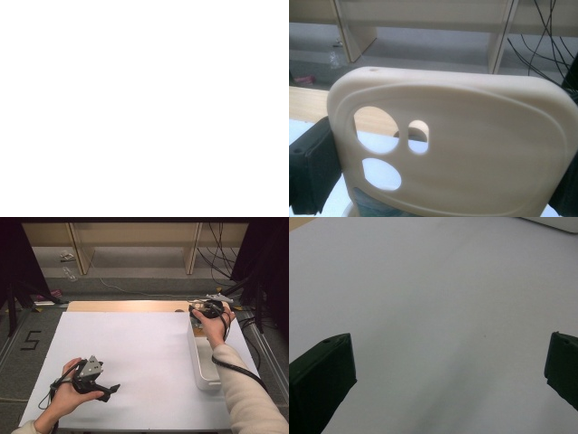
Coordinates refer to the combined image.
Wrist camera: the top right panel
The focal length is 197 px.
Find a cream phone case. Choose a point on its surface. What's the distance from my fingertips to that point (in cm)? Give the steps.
Where the fingertips would meet: pixel (426, 120), depth ≈ 11.2 cm
Cream phone case: pixel (471, 149), depth ≈ 6.7 cm
Ahead = object depth − fingertip depth = 6.7 − 11.2 = -4.5 cm
Right of the fingertips ≈ 1.2 cm
Down from the fingertips ≈ 0.7 cm
Total distance = √(ahead² + right² + down²) = √((-4.5)² + 1.2² + 0.7²) = 4.7 cm
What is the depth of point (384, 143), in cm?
25.7
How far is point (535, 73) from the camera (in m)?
1.48
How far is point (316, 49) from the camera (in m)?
1.94
